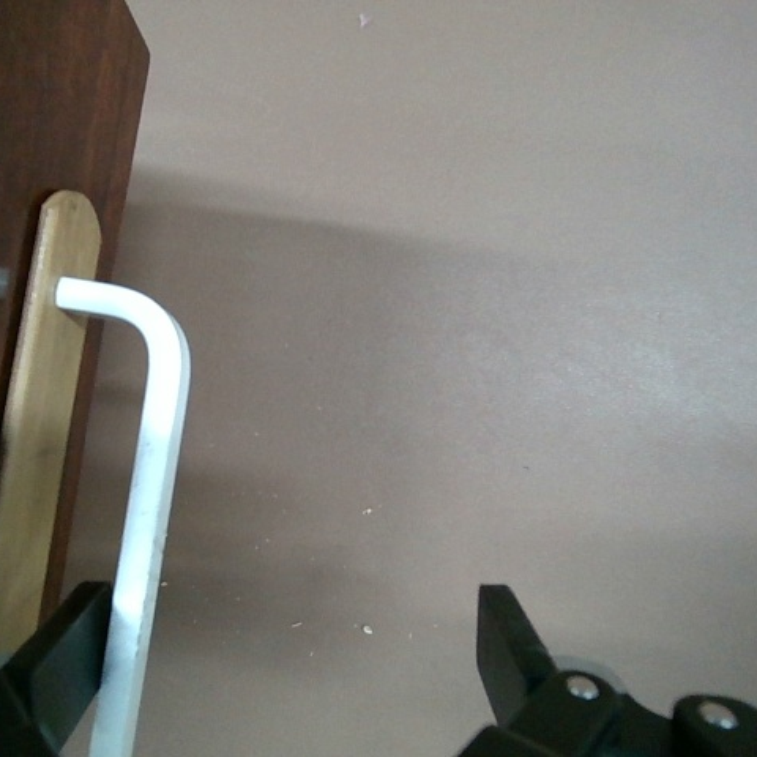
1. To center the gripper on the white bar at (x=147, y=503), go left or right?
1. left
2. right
1.
